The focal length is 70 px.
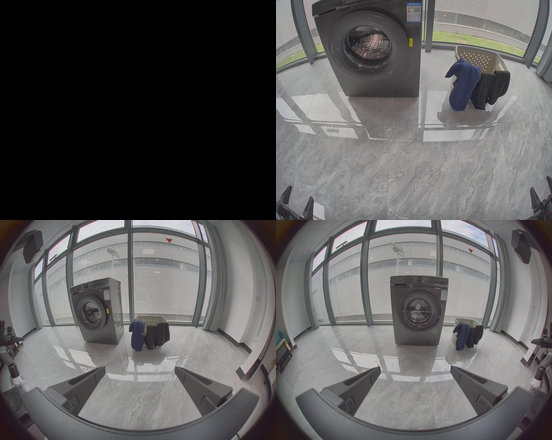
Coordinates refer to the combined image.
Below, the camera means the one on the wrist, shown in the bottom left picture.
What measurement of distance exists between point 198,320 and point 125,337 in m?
1.618

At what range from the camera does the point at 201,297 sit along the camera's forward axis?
1199mm

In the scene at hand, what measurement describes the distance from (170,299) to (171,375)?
138.2 centimetres

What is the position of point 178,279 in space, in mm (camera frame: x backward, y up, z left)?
(-1202, 1005, -800)

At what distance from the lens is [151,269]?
3.821ft

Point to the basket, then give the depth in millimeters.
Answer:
(150,321), 1033 millimeters

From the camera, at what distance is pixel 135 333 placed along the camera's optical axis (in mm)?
795

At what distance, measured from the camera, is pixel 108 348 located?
94.2 centimetres

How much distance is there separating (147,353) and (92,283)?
99.7 centimetres

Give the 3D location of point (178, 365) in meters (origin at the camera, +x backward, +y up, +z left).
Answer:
(-0.678, -0.368, -0.420)

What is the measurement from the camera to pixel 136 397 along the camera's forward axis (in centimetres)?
43.9

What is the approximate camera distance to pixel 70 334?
50.04 inches

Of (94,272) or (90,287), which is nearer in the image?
(90,287)

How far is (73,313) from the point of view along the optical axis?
4.788 feet

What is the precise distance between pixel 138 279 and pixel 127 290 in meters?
0.303

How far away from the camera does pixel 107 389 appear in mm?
481

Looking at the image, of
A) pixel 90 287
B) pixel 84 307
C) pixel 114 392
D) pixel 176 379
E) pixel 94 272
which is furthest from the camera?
pixel 94 272

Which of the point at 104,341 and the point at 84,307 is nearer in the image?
the point at 84,307
